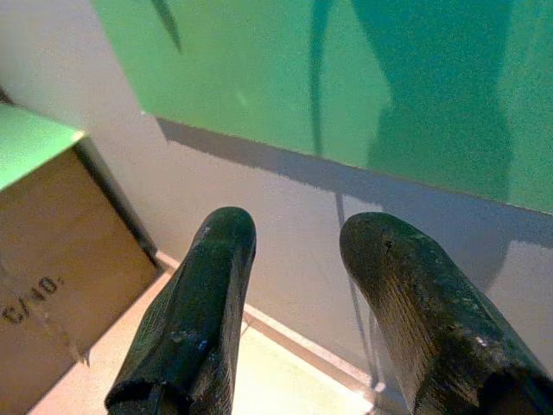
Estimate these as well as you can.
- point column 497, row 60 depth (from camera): 0.182m
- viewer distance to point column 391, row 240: 0.078m
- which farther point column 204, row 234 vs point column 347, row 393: Point column 347, row 393
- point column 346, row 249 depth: 0.098m
